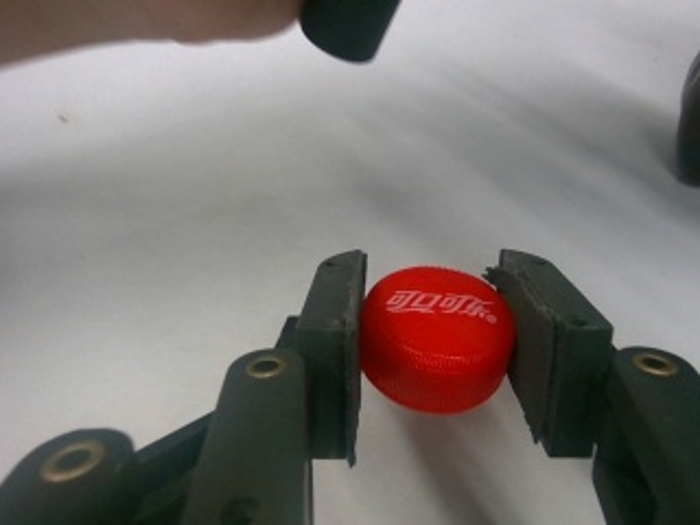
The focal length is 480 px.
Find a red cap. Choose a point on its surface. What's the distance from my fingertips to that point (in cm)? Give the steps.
Where the fingertips would meet: pixel (426, 289), depth ≈ 11.2 cm
Red cap: pixel (436, 318), depth ≈ 8.1 cm
Ahead = object depth − fingertip depth = 8.1 − 11.2 = -3.1 cm
Right of the fingertips ≈ -0.1 cm
Down from the fingertips ≈ 0.3 cm
Total distance = √(ahead² + right² + down²) = √((-3.1)² + (-0.1)² + 0.3²) = 3.1 cm
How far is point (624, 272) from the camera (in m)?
0.136
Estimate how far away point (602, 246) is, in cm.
14.3
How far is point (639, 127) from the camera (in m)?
0.173
